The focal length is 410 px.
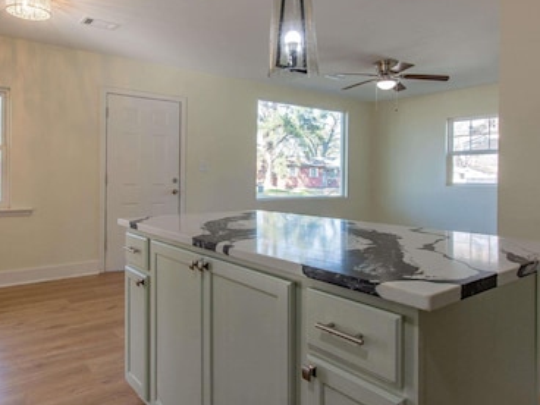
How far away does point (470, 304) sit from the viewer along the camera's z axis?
0.97 metres

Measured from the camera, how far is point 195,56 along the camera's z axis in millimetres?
4236

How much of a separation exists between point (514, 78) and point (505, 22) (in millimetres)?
313

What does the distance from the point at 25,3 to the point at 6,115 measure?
58.6 inches

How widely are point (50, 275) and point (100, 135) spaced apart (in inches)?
58.9

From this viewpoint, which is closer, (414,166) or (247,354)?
(247,354)

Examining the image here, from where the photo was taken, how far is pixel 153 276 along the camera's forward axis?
170cm

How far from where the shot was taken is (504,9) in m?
2.24

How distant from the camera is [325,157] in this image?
6.46m

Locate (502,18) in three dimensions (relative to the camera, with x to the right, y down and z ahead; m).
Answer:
(1.26, -1.01, 2.24)

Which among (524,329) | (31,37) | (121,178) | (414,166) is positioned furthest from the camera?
(414,166)

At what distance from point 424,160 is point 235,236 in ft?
18.0

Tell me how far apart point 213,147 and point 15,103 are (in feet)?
7.31

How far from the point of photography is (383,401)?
2.87ft

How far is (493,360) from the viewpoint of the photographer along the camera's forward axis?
1.06m

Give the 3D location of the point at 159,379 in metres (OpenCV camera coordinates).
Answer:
(-0.47, 0.73, 1.71)

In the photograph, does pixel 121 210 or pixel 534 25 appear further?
pixel 121 210

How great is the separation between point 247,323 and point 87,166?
353 centimetres

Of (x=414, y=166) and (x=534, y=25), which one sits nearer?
(x=534, y=25)

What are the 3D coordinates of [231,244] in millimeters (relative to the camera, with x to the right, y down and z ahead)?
(-122, 125, 1247)

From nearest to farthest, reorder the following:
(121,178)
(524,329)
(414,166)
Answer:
(524,329) < (121,178) < (414,166)

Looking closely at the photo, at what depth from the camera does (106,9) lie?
2.97m

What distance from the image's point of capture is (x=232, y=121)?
5.25 metres
